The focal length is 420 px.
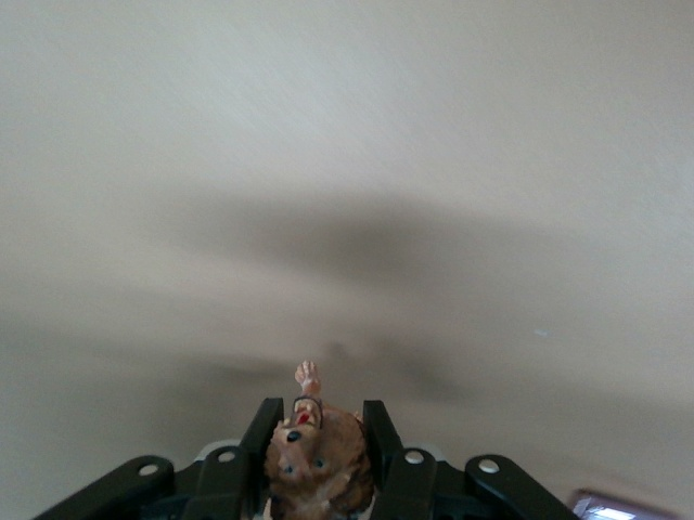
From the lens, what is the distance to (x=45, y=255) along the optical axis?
20.7 centimetres

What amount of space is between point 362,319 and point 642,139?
162mm

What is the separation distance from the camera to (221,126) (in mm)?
194

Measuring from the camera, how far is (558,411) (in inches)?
9.30

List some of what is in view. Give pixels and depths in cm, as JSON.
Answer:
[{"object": "lion statue", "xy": [318, 460], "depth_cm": 11.4}]

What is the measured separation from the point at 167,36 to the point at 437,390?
21.9cm

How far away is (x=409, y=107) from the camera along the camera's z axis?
7.64 inches

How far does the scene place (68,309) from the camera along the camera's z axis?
0.702ft

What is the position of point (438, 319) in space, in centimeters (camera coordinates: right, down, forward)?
(4.6, 2.8, 22.0)

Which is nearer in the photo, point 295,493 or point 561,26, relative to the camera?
point 295,493

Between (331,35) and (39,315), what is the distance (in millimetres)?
201

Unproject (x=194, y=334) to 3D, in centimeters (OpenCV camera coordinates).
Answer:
(-8.1, 3.6, 21.9)

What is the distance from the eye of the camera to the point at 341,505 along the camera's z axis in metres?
0.112

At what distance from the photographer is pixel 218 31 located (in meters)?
0.184

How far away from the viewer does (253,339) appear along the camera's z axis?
0.220 meters

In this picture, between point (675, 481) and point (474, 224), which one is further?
point (675, 481)

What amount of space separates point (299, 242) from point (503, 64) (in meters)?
0.126
